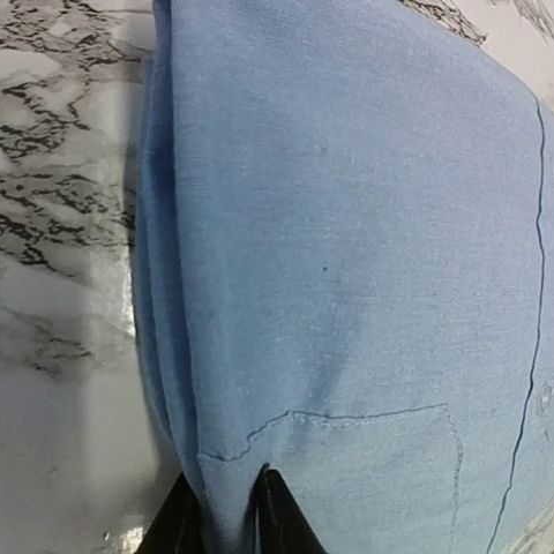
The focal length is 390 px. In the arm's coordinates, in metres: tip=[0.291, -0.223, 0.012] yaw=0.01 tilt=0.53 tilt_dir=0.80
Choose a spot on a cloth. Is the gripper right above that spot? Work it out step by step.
Cloth: pixel (361, 266)
Going straight down, the gripper lands at: (230, 487)
Gap right in the picture ≈ 0.046 m
Gap up in the picture ≈ 0.057 m
Picture right, in the arm's axes = (cos(yaw), sin(yaw)) = (cos(0.01), sin(0.01)) = (1.000, 0.010)
Picture up, in the arm's axes = (-sin(yaw), cos(yaw)) = (-0.010, 1.000)
Move = gap right × picture right + gap up × picture up = 0.046 × (1.000, 0.010) + 0.057 × (-0.010, 1.000) = (0.045, 0.057) m
Target = tip + move = (0.291, -0.223) + (0.045, 0.057) = (0.336, -0.166) m
Distance to move = √(0.045² + 0.057²) = 0.073 m
Lined up (within 0.02 m)? 0.073 ≥ 0.02, so no
